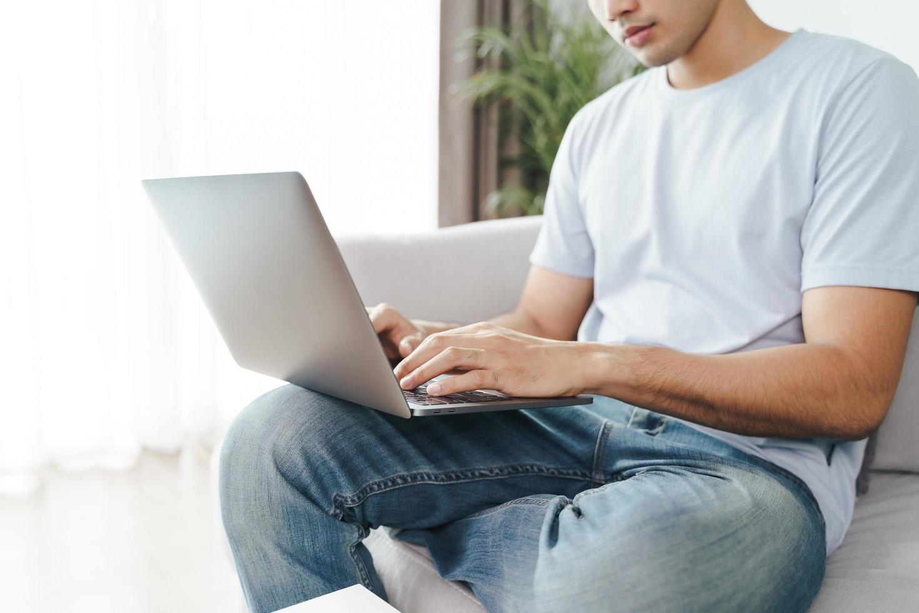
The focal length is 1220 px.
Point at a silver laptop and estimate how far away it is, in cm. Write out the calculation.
Position in the image: (293, 291)
Edges: (146, 180), (565, 405)
Apparent size = sqrt((565 - 146)^2 + (405 - 180)^2) = 476 px
Physical size ≈ 37.0 cm
Distance from the camera = focal length * physical size / apparent size = 1220 * 37.0 / 476 = 94.8 cm
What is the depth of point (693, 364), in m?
1.022
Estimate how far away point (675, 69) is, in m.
1.243
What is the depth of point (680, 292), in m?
1.169
